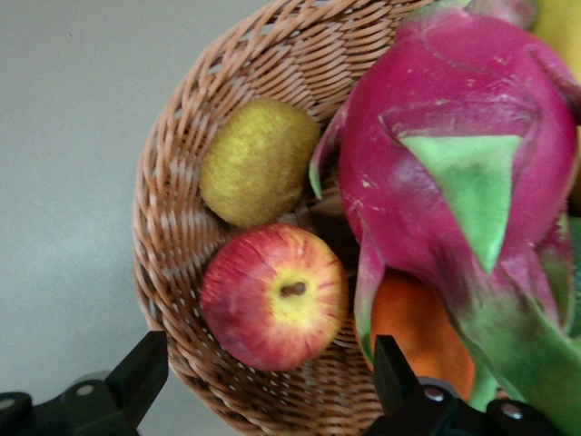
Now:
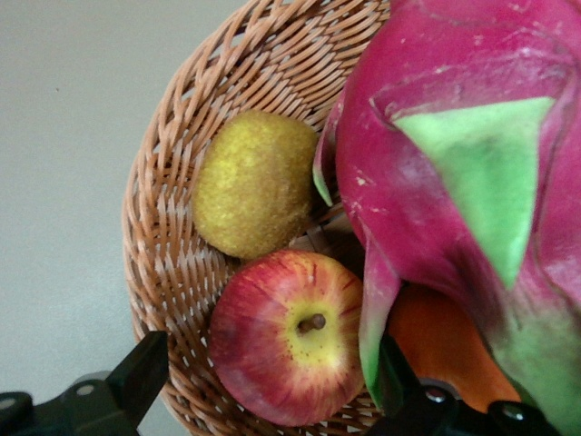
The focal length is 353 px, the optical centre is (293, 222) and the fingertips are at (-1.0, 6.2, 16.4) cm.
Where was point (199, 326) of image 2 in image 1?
[191, 279]
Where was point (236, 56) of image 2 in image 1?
[264, 45]
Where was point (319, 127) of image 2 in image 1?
[319, 118]
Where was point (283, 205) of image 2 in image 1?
[282, 186]
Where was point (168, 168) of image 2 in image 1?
[185, 134]
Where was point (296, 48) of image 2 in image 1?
[314, 47]
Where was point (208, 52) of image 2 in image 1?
[240, 34]
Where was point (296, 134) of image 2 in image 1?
[303, 127]
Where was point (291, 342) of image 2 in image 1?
[273, 301]
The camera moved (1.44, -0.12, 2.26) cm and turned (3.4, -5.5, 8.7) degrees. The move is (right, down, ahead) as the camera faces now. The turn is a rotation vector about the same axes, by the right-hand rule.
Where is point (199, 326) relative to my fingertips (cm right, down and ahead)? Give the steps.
Match in image 1: (191, 279)
Lens distortion: small
Corrected for the turn = (191, 279) rotated by (-3.4, 5.5, -8.7) degrees = (237, 311)
Parallax in x = 237 - 199 = 38 px
Pixels from centre = 237 - 293 = -56 px
Depth = (focal length · move right - pixels from centre · move ahead) / parallax = (353 · 1.44 - (-56) · 2.26) / 38 = (508.32 - (-126.56)) / 38 = 634.88 / 38 = 16.7 cm
Right of the camera = (x - centre x) · depth / focal length = (199 - 293) · 16.7 / 353 = -4.4 cm
Down from the camera = (y - centre y) · depth / focal length = (326 - 222) · 16.7 / 353 = 4.9 cm
From the fingertips = (right, down, depth) - fingertips = (-4.4, 4.9, 16.7) - (-1.0, 6.2, 16.4) = (-3.4, -1.3, 0.3) cm
Is that point where the fingertips would close? maybe
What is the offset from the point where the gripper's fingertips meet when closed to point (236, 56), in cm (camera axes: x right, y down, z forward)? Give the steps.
Match in image 1: (264, 45)
Lens distortion: small
Corrected for the turn = (264, 45) rotated by (-3.4, 5.5, -8.7) degrees = (274, 75)
Parallax in x = 274 - 236 = 38 px
Pixels from centre = 274 - 293 = -19 px
Depth = (focal length · move right - pixels from centre · move ahead) / parallax = (353 · 1.44 - (-19) · 2.26) / 38 = (508.32 - (-42.94)) / 38 = 551.26 / 38 = 14.5 cm
Right of the camera = (x - centre x) · depth / focal length = (236 - 293) · 14.5 / 353 = -2.3 cm
Down from the camera = (y - centre y) · depth / focal length = (56 - 222) · 14.5 / 353 = -6.8 cm
From the fingertips = (right, down, depth) - fingertips = (-2.3, -6.8, 14.5) - (-1.0, 6.2, 16.4) = (-1.3, -13.0, -1.9) cm
Is that point where the fingertips would close? no
